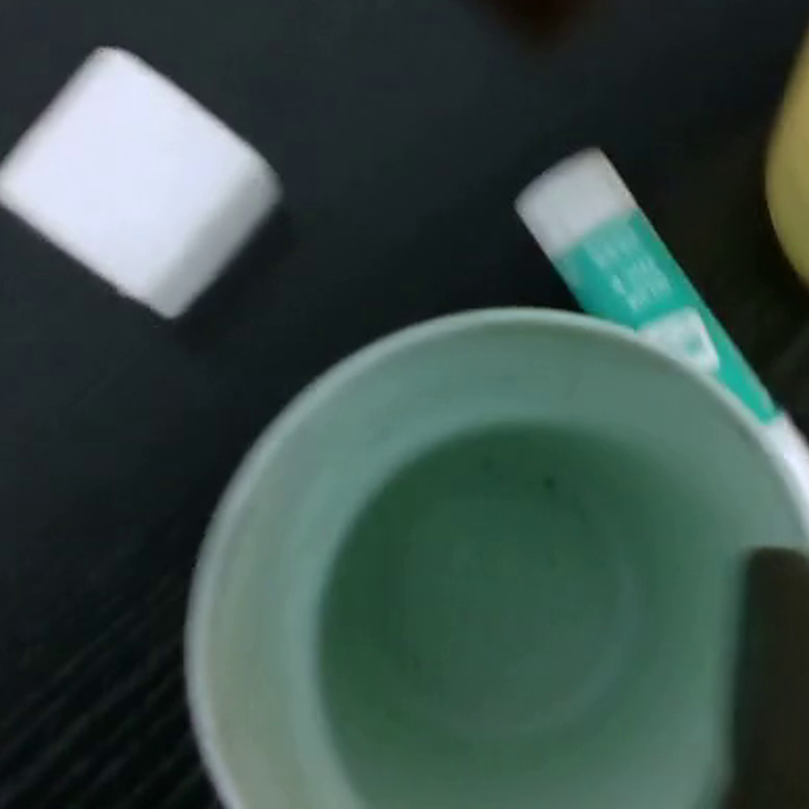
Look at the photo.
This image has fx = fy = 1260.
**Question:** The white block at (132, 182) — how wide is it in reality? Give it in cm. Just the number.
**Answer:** 4.5

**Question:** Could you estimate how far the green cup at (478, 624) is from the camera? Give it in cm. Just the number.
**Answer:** 22.2

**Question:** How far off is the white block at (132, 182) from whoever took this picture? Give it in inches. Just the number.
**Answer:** 9.3

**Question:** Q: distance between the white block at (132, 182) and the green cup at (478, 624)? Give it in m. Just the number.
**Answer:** 0.103

